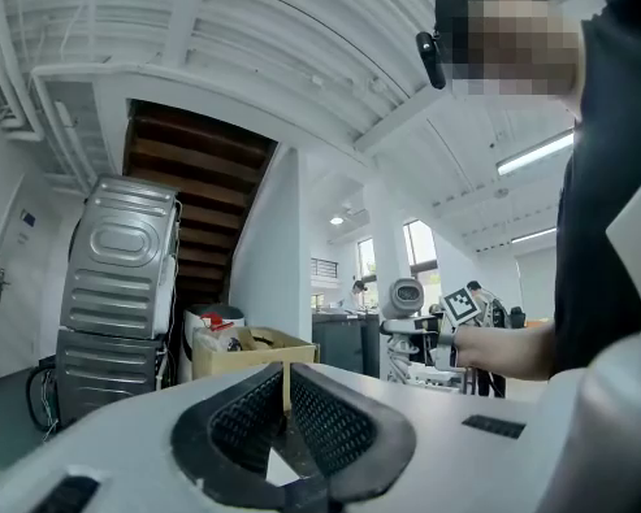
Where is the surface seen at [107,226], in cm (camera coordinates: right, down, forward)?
(-102.9, -16.6, 61.8)

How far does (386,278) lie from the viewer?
1725mm

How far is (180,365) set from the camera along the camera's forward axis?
1284mm

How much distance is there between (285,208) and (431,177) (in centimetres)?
203.0

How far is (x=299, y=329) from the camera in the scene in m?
1.154

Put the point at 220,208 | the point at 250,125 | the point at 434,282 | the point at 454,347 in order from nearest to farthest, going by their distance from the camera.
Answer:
the point at 454,347 < the point at 250,125 < the point at 220,208 < the point at 434,282

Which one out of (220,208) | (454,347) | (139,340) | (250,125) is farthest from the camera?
(220,208)

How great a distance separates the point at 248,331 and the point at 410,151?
2.349 m

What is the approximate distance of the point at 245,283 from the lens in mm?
2086

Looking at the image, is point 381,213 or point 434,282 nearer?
point 381,213

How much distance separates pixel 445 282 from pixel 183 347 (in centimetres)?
673.0

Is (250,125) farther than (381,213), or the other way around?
(381,213)

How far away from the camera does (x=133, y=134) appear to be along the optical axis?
3.304ft

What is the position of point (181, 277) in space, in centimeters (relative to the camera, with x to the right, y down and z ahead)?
(-177.4, 26.0, 211.2)

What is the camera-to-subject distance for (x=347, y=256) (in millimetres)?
5793

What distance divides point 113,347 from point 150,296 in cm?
30.5

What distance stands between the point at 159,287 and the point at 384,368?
1780mm

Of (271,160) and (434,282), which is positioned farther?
(434,282)

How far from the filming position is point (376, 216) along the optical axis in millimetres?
1940

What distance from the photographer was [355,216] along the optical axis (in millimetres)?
5162

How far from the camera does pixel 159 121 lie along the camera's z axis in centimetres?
104.7

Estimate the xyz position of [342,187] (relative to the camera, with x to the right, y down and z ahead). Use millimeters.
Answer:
(471, -1405, 3948)

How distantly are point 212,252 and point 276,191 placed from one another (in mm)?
1136
